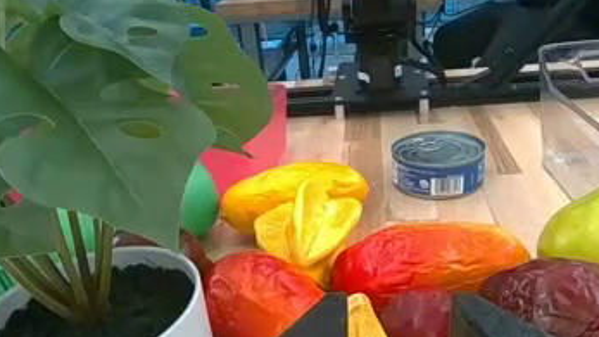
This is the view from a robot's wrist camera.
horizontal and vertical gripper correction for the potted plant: 10 centimeters to the left, then 4 centimeters up
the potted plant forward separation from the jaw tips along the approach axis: 8 centimeters
